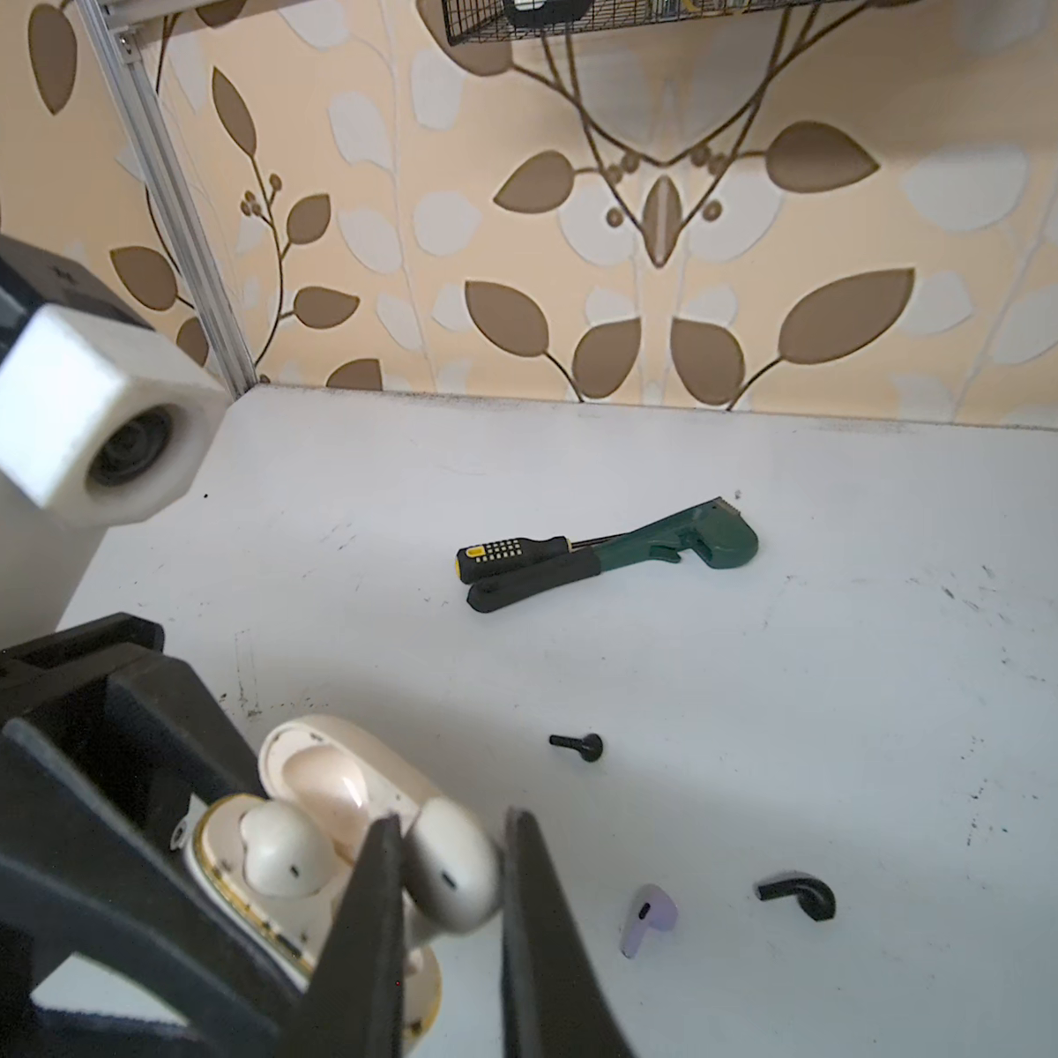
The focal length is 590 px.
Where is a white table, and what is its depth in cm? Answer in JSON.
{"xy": [867, 686], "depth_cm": 36.6}
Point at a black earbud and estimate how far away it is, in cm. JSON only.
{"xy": [800, 885], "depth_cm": 28.6}
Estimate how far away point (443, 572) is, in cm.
50.3
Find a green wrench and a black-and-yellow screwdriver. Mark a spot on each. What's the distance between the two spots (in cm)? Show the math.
Green wrench: pixel (681, 540), depth ~ 46.7 cm
Black-and-yellow screwdriver: pixel (507, 554), depth ~ 47.0 cm
Gap across the image ~ 13.7 cm
Depth gap = 47.0 - 46.7 = 0.3 cm
Total distance = sqrt(gap across the image**2 + depth gap**2) = sqrt(13.7**2 + 0.3**2) = 13.7 cm
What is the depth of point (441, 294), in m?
0.707
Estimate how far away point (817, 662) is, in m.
0.384
